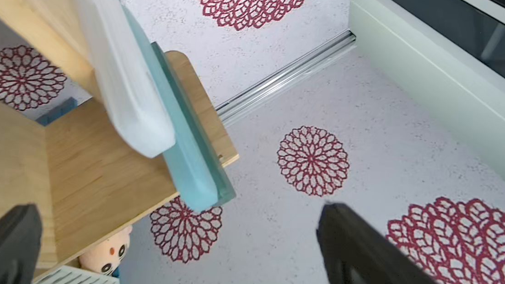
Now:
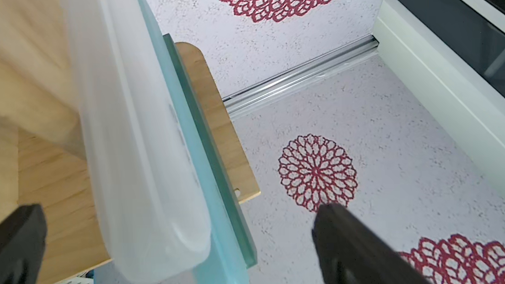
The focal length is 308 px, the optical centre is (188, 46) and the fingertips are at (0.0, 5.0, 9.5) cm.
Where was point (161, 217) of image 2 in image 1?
[138, 110]
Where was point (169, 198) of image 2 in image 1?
[142, 102]
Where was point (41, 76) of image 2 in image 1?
[76, 47]
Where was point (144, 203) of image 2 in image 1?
[132, 104]
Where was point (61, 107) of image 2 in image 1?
[85, 64]
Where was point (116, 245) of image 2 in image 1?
[118, 126]
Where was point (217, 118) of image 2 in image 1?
[203, 104]
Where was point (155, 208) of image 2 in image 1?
[135, 106]
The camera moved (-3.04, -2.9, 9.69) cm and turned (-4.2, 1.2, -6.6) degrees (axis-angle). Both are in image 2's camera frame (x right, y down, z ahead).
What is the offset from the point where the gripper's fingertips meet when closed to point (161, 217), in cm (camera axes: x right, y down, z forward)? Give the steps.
Same point in image 1: (138, 110)
Lens distortion: small
Corrected for the turn = (138, 110) rotated by (4.2, -1.2, 6.6) degrees = (126, 81)
Disparity in y = 81 - 217 = -136 px
Pixels from centre = 81 - 46 = 35 px
Depth = (focal length * move down - pixels from centre * move ahead) / disparity = (308 * (-2.9) - 35 * 9.69) / (-136) = (-893.2 - 339.15) / (-136) = -1232.35 / (-136) = 9.1 cm
Right of the camera: about -0.8 cm
Down from the camera: about 4.7 cm
Offset = (right, down, depth) - fingertips = (-0.8, 4.7, 9.1) - (0.0, 5.0, 9.5) = (-0.8, -0.3, -0.4) cm
Would closing now pinch that exact spot? yes
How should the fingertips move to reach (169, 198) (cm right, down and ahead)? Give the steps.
Same point in image 1: (142, 102)
Lens distortion: small
Corrected for the turn = (142, 102) rotated by (4.2, -1.2, 6.6) degrees = (131, 73)
Disparity in y = 73 - 198 = -125 px
Pixels from centre = 73 - 46 = 27 px
Depth = (focal length * move down - pixels from centre * move ahead) / disparity = (308 * (-2.9) - 27 * 9.69) / (-125) = (-893.2 - 261.63) / (-125) = -1154.83 / (-125) = 9.2 cm
Right of the camera: about -0.6 cm
Down from the camera: about 4.3 cm
Offset = (right, down, depth) - fingertips = (-0.6, 4.3, 9.2) - (0.0, 5.0, 9.5) = (-0.6, -0.7, -0.3) cm
Would closing now pinch that exact spot? yes
